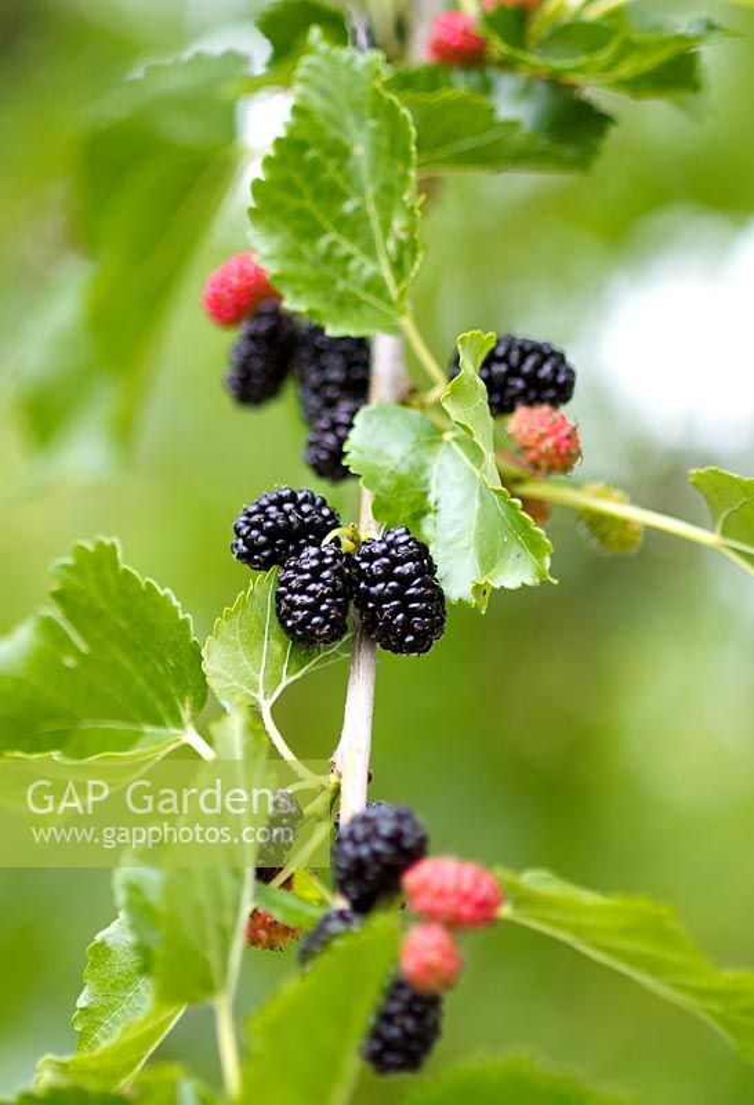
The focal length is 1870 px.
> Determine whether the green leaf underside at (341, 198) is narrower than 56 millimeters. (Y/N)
Y
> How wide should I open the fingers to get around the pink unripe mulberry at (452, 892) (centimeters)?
approx. 1.1 centimeters
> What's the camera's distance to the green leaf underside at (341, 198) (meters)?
approx. 0.399 meters
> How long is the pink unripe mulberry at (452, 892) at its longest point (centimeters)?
approx. 1.7 centimeters
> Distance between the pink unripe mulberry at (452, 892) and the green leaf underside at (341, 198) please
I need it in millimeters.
approx. 163 millimeters
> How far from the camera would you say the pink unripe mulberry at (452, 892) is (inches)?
approx. 12.0 inches
